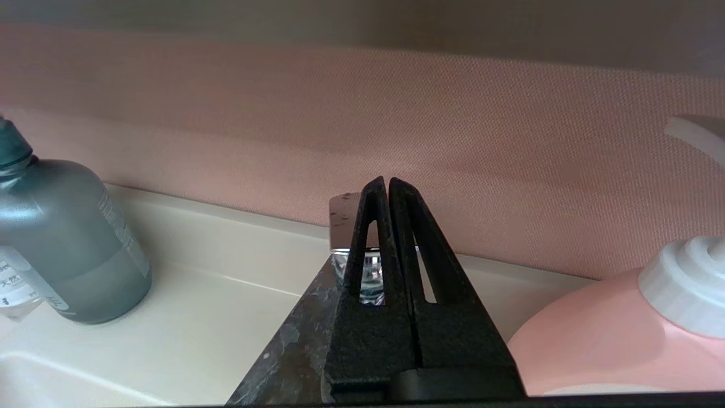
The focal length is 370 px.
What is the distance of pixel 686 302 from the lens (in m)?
0.135

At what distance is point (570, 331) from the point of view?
0.173 meters

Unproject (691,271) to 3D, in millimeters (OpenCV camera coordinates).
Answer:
(120, 24, 132)

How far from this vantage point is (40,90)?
295 mm

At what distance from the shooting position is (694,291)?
0.132 meters

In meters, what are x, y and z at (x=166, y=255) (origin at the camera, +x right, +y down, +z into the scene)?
(-0.195, 0.049, 0.355)

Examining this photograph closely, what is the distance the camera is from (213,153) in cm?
28.1

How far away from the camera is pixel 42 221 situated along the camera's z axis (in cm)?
25.2

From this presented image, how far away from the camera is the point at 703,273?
0.129 m

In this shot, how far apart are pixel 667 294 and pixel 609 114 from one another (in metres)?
0.094

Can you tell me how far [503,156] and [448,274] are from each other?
0.480ft

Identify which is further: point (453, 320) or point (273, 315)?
point (273, 315)

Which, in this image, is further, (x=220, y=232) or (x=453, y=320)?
(x=220, y=232)

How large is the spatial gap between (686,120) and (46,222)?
0.368m

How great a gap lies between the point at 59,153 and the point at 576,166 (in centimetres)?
42.7

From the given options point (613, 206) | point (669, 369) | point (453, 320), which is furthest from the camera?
point (613, 206)

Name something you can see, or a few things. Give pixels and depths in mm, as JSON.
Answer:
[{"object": "faucet handle", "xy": [345, 221], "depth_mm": 174}, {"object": "grey bottle", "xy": [62, 238], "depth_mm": 261}]

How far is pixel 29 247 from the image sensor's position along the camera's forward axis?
254 millimetres
